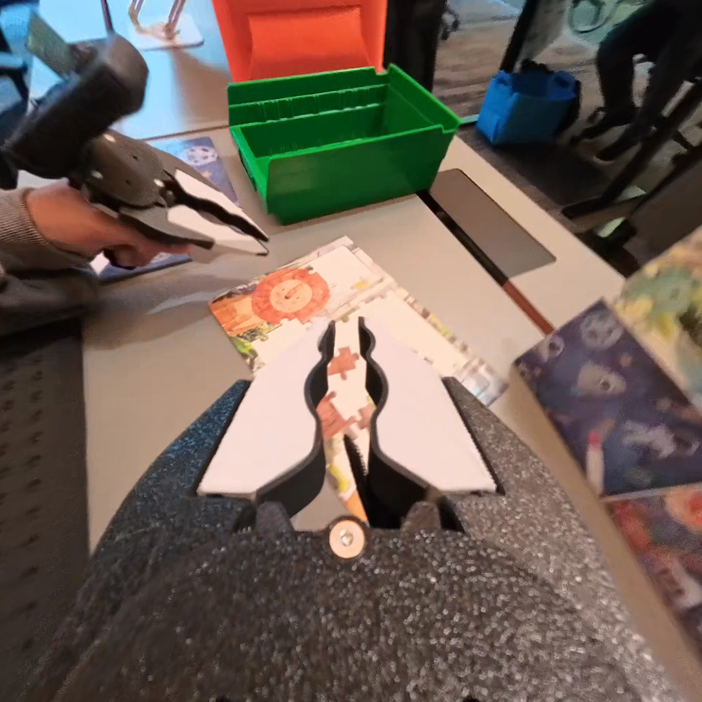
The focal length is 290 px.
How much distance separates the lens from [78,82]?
0.175m

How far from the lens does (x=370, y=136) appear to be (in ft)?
1.880

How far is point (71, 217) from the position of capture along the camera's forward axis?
249 mm

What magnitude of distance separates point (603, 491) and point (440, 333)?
0.212m

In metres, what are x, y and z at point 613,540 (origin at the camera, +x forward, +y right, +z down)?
(0.256, 0.228, 0.165)

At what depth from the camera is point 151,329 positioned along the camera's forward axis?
1.117 ft

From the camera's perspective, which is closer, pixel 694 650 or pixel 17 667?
pixel 17 667

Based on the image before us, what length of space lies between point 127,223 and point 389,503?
12.40 inches

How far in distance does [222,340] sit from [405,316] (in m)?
0.220

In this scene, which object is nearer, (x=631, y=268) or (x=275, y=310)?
(x=275, y=310)

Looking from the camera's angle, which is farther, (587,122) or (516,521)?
(587,122)

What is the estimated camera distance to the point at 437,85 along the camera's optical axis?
2.332 meters

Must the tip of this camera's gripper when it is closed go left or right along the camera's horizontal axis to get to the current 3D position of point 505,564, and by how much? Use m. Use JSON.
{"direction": "right", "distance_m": 0.026}

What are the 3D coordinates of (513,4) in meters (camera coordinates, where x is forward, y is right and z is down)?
(3.490, 1.921, -4.105)

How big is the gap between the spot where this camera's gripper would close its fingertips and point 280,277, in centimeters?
26.8

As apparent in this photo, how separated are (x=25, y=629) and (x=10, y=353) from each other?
0.795ft

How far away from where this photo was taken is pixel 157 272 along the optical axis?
0.383 metres

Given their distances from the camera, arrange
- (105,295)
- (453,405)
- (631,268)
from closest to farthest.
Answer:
(453,405) → (105,295) → (631,268)

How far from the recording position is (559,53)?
2797 millimetres

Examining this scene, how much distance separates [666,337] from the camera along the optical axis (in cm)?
21.8

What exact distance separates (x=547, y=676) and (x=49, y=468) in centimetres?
35.3

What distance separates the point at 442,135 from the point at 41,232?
1.551 ft

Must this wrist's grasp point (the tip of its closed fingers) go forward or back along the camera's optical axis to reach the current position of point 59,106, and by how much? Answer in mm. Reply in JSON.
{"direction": "forward", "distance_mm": 32}

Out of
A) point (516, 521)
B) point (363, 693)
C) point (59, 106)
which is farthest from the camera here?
point (59, 106)

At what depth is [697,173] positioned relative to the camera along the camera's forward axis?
0.727 feet

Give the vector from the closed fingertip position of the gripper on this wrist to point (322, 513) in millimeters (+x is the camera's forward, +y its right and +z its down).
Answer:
(104, -24, 157)

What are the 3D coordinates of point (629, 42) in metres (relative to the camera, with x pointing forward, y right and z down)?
(1.512, 1.428, -1.583)
